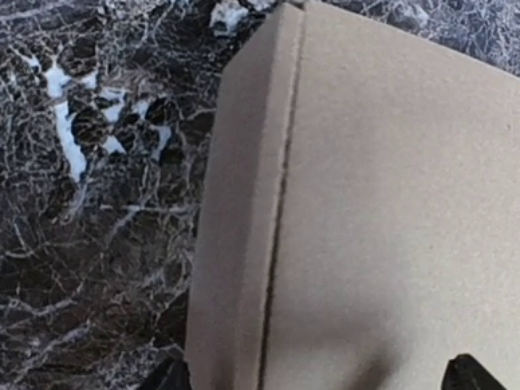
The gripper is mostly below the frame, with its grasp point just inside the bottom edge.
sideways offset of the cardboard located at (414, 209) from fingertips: 2 cm to the right
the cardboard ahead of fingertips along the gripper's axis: 3 cm
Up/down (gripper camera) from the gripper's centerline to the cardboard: Up
